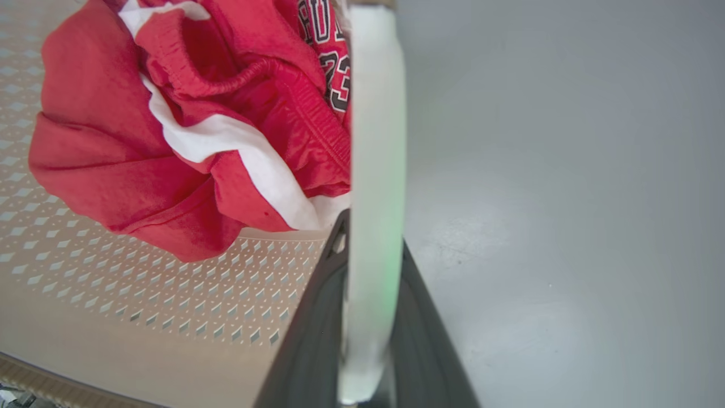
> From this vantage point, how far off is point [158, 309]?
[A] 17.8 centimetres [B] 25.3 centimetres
A
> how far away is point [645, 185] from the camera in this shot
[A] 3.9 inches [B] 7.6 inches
B
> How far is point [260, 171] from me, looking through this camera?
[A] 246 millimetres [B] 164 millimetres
B
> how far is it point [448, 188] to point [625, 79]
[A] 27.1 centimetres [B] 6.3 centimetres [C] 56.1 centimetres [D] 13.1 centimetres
D
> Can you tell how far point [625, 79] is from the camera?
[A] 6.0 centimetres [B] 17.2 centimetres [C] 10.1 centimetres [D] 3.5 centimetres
B
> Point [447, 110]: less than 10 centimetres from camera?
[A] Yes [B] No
B
